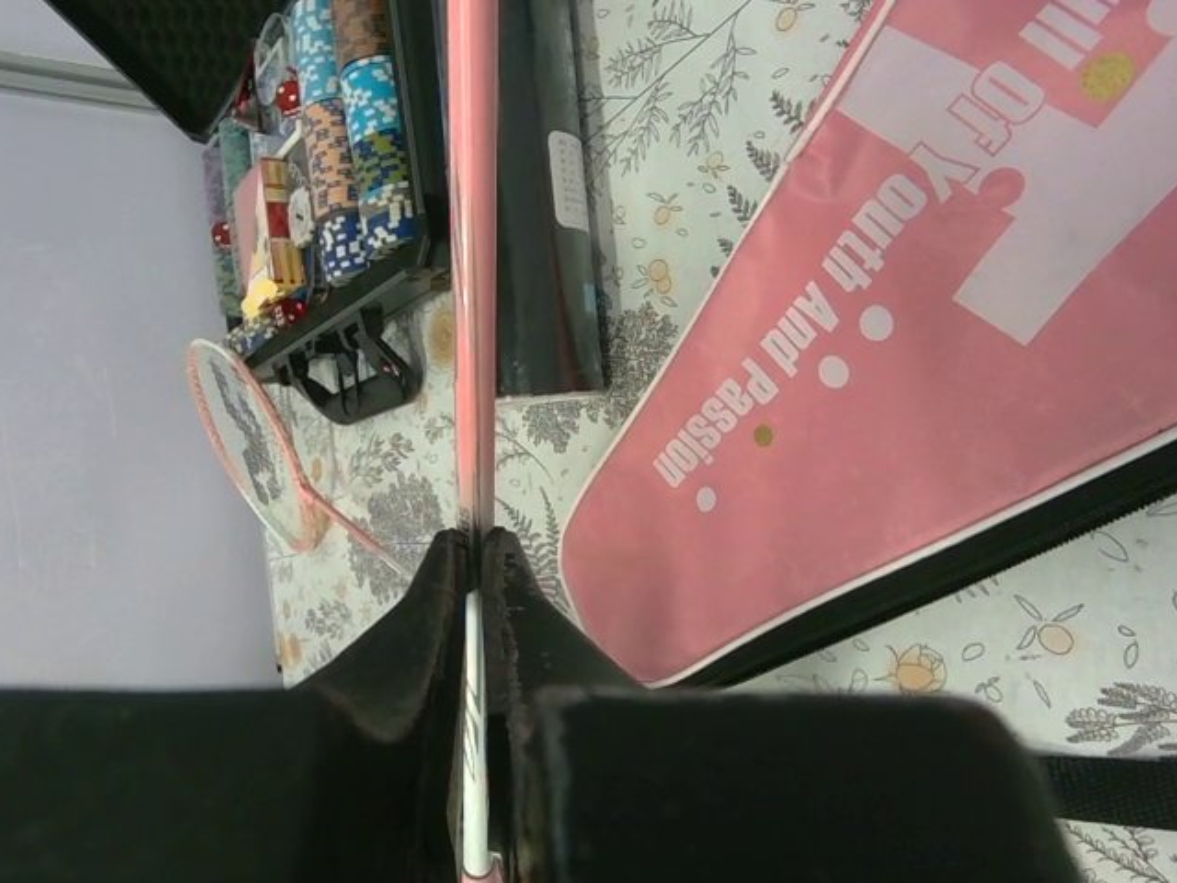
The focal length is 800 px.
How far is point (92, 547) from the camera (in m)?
0.812
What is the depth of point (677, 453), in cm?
34.1
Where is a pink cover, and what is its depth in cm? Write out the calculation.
Position in the image: (970, 330)
Edge pixels: (822, 115), (1014, 513)
Apparent size = sqrt((1014 - 822)**2 + (513 - 115)**2) = 442 px
Actual size ~ 14.4 cm
Depth = focal length * actual size / apparent size = 800 * 14.4 / 442 = 26.1 cm
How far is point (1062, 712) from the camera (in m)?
0.243
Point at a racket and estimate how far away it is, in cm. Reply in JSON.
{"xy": [249, 436], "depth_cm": 78.7}
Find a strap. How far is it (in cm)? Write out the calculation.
Position in the image: (1176, 795)
Edge pixels: (1144, 826), (1149, 760)
Apparent size = sqrt((1149 - 1144)**2 + (826 - 760)**2) = 66 px
Actual size ~ 1.8 cm
Depth = focal length * actual size / apparent size = 800 * 1.8 / 66 = 21.8 cm
